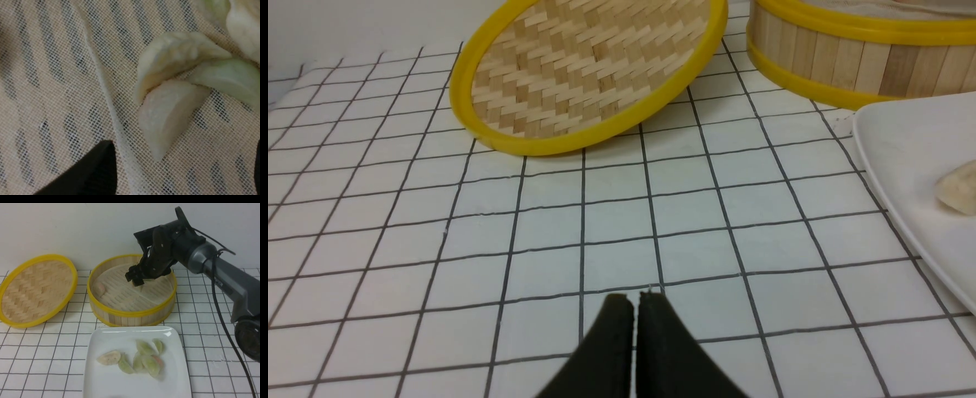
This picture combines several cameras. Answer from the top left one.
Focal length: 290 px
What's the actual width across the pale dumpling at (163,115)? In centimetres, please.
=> 2.9 centimetres
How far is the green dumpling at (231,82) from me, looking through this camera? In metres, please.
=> 0.155 metres
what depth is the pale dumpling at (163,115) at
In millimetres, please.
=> 147 millimetres
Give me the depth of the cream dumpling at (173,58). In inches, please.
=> 6.0 inches
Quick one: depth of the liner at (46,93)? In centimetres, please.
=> 15.8 centimetres
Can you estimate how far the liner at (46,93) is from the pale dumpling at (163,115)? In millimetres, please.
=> 66 millimetres
